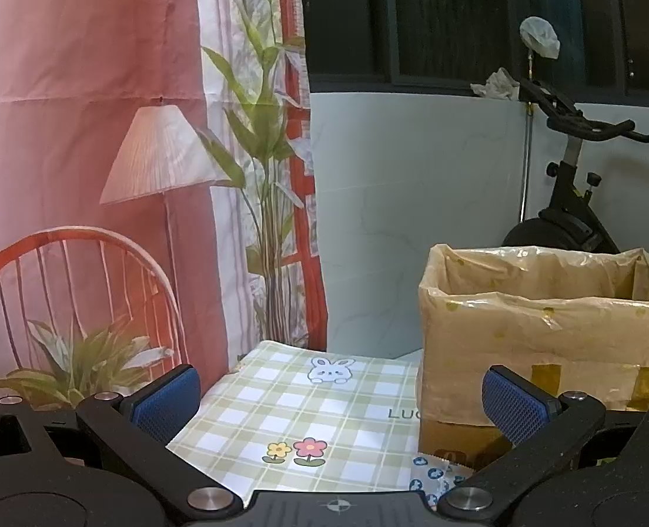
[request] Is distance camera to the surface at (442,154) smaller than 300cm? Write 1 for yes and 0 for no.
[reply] 1
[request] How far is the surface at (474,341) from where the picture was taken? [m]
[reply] 0.372
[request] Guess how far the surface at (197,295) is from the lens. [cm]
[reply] 64.8
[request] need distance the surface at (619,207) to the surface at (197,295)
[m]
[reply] 1.510
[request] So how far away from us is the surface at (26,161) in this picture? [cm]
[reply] 35.9
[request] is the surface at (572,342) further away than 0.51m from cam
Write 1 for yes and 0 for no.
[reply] 0
